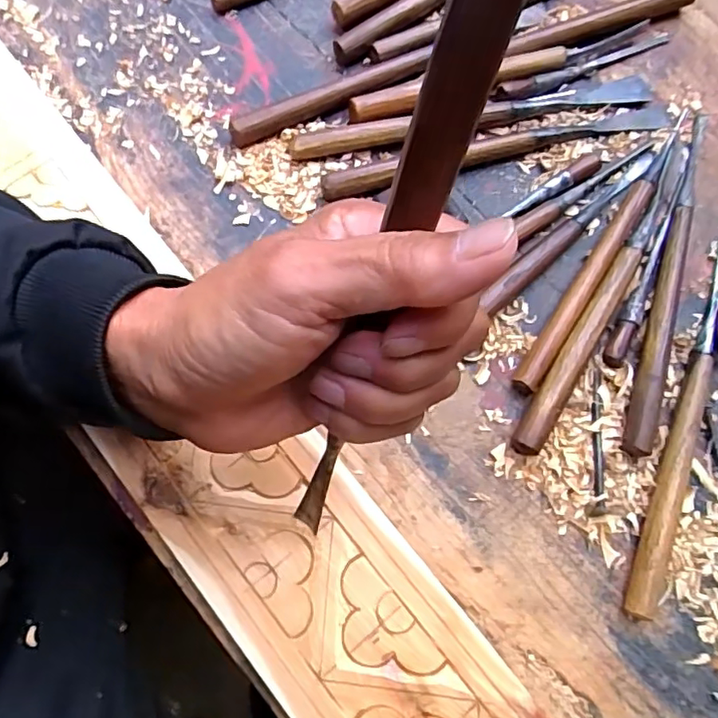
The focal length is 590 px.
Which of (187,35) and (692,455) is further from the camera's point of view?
(187,35)

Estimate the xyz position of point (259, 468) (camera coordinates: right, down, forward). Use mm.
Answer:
(-54, 59, 316)

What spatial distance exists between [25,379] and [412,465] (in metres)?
0.207

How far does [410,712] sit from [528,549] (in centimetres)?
10.9

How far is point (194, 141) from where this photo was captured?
408 mm

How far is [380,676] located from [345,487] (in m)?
0.093

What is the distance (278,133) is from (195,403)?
268 millimetres

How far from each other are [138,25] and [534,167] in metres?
0.310

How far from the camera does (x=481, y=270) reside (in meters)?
0.159

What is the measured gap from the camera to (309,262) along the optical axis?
0.170 meters

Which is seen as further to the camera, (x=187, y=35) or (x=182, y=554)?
(x=187, y=35)

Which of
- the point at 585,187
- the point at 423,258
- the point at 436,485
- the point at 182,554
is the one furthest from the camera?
the point at 585,187

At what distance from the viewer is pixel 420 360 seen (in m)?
0.197

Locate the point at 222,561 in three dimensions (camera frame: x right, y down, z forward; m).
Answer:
(-0.071, 0.106, 0.307)

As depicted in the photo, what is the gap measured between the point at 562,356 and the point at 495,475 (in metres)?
0.083

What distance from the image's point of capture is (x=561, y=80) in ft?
1.380

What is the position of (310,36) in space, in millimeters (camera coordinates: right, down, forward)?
(-36, -242, 440)

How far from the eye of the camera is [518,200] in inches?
15.89

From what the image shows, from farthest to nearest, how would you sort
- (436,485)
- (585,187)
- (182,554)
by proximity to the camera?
(585,187)
(436,485)
(182,554)

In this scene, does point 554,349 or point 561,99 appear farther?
point 561,99

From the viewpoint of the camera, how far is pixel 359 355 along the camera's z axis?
19.9 cm

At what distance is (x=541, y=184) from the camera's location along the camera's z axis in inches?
15.78

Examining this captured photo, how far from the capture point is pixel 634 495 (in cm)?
34.7
